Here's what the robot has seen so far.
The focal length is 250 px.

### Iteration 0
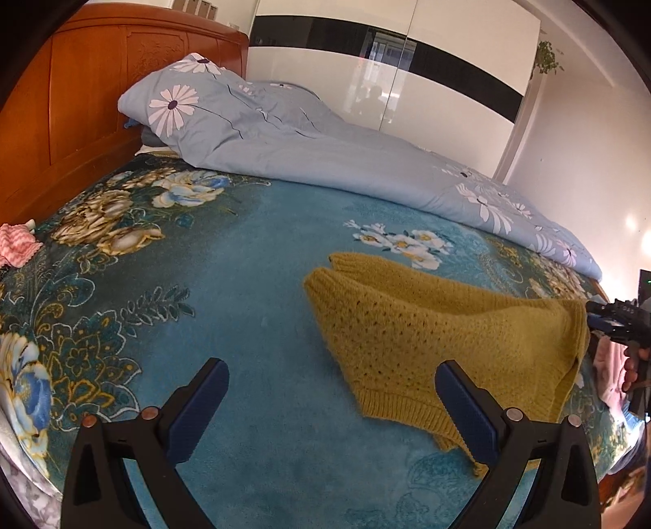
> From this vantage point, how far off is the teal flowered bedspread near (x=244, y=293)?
Around 11.3 in.
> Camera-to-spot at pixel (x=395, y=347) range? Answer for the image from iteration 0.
Around 7.5 in.
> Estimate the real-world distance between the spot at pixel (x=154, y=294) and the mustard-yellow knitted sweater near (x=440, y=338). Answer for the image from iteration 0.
Around 12.3 in.

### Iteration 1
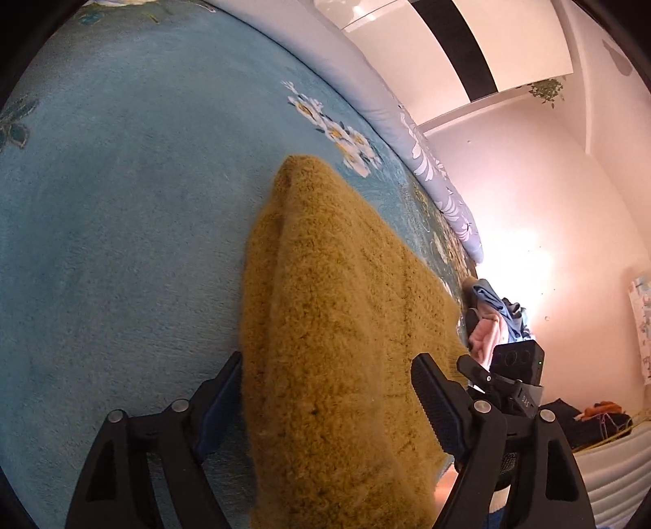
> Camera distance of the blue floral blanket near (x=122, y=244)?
Around 3.2 in.
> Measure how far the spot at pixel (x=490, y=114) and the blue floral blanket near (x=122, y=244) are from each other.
Around 157.4 in.
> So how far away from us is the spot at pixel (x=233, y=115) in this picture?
Around 6.4 in.
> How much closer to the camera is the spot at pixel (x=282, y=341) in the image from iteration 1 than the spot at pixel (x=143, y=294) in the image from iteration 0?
6.0 in.
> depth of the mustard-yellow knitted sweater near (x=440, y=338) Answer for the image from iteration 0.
Around 7.3 in.
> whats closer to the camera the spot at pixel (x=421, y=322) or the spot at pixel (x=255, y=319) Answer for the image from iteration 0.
The spot at pixel (x=421, y=322).
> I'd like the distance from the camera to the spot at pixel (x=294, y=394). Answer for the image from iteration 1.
Around 3.2 in.
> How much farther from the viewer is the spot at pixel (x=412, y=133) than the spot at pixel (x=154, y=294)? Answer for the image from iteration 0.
Around 49.3 in.
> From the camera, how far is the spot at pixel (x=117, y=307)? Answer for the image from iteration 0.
Around 8.6 in.
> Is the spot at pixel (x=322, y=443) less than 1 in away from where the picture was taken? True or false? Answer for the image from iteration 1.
False.
